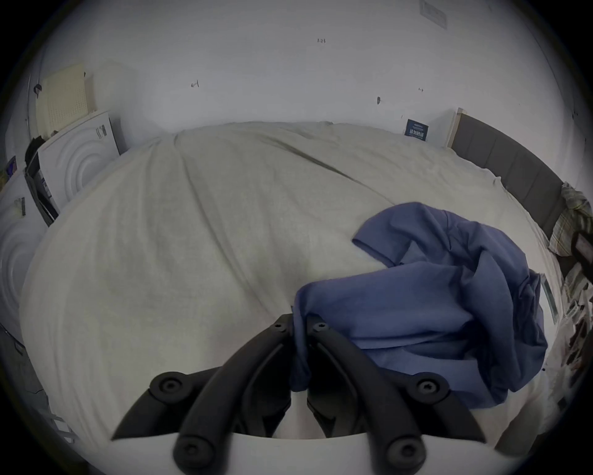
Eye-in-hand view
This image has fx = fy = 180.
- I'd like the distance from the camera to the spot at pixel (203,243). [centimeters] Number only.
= 18.2
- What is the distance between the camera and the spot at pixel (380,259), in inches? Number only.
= 7.1
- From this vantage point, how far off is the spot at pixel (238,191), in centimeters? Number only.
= 25.1
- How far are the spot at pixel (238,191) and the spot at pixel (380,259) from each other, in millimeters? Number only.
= 216
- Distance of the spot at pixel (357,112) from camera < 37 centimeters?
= No.
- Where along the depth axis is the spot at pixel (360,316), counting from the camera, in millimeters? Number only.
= 126
